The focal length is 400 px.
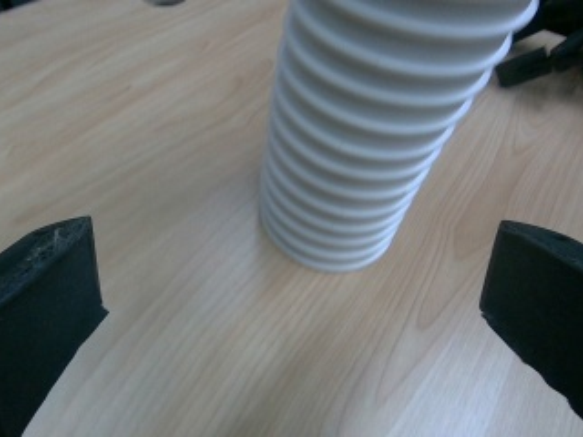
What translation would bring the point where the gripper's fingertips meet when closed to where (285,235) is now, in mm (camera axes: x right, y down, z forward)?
(-3, 3, 118)

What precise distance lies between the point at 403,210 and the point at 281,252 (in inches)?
2.92

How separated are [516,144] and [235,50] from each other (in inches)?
10.24

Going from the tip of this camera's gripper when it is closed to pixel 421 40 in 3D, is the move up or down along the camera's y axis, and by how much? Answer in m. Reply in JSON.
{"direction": "up", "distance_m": 0.067}

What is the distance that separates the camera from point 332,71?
0.153 m

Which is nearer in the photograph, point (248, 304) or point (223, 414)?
point (223, 414)

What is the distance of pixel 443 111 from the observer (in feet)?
0.531

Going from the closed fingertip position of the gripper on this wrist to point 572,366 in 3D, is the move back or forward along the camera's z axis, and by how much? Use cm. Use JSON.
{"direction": "back", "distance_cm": 4.0}

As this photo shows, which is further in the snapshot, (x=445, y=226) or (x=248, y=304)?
(x=445, y=226)

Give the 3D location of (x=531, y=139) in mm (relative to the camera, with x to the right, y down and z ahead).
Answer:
(197, -66, 346)

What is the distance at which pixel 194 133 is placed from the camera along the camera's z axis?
0.297m

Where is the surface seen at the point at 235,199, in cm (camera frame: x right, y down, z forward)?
(-3.8, -1.3, 26.3)

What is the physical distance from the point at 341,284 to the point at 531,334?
154 mm

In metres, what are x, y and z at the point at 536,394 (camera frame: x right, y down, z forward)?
(0.122, 0.088, 0.210)

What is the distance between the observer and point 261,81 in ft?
1.149

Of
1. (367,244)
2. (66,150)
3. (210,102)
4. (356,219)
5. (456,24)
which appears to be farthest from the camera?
(210,102)

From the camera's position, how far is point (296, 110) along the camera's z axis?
17.7cm

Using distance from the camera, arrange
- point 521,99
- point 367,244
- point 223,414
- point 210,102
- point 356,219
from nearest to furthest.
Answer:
point 223,414 → point 356,219 → point 367,244 → point 210,102 → point 521,99

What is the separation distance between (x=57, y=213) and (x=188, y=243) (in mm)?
87

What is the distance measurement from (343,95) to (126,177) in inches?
6.71

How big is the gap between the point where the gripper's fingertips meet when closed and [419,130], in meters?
0.086

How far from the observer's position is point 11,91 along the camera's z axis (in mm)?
304

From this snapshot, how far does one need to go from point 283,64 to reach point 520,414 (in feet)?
0.661

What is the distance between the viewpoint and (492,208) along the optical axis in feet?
0.947

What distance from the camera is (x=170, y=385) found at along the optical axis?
18.5 centimetres

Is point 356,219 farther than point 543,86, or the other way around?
point 543,86

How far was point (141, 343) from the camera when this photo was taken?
0.196 meters
